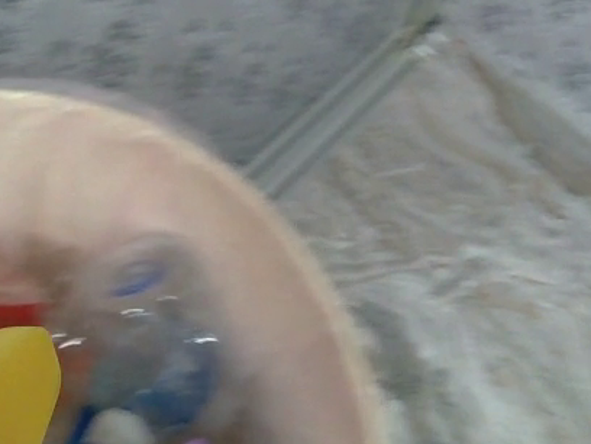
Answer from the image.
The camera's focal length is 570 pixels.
Still short of the bin at column 290, row 290 after the jaws advance 5.5 cm straight ahead? True or false?

True.

Should the TCP slide left or right to align with the bin at column 290, row 290? Reply in plain English.

The bin at column 290, row 290? left.

